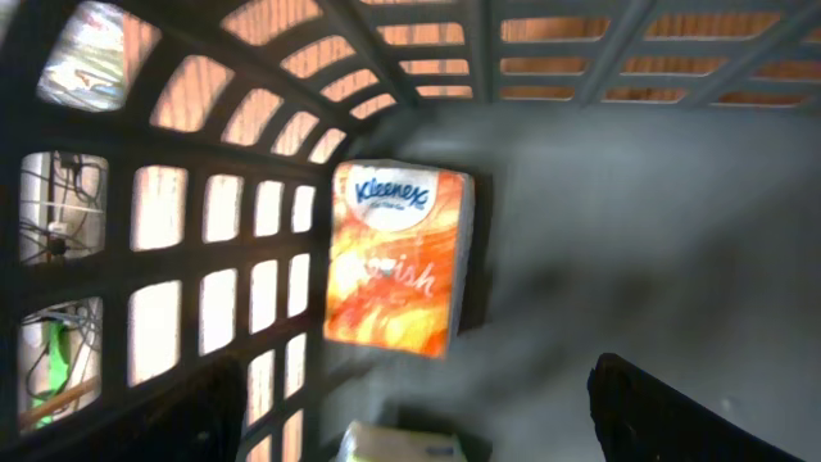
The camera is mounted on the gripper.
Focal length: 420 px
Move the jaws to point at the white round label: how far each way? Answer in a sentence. Jog 9 millimeters left and 15 millimeters up.
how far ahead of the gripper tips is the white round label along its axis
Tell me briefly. Close to 80 millimeters.
